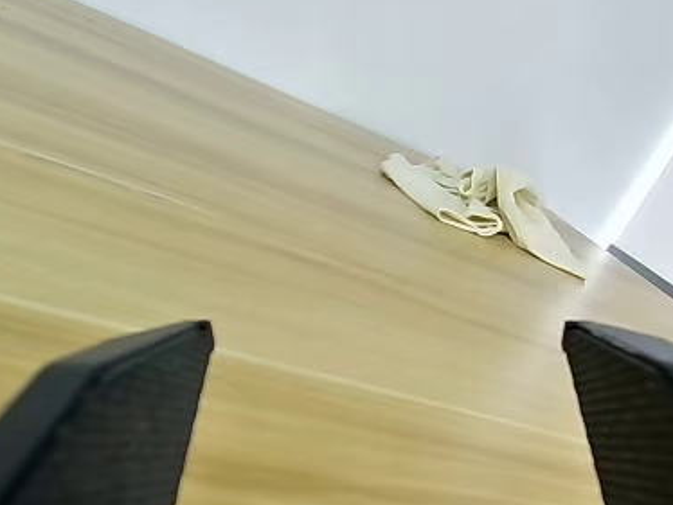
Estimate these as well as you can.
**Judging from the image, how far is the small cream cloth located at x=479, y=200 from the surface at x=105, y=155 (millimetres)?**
around 391 mm

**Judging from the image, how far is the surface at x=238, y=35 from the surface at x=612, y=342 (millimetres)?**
around 611 mm

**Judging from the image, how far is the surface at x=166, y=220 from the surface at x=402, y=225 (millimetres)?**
around 231 mm

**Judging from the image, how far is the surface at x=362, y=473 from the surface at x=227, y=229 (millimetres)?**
around 156 mm

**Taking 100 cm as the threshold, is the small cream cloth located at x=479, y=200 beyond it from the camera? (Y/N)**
N

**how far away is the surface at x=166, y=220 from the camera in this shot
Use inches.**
around 10.3 in

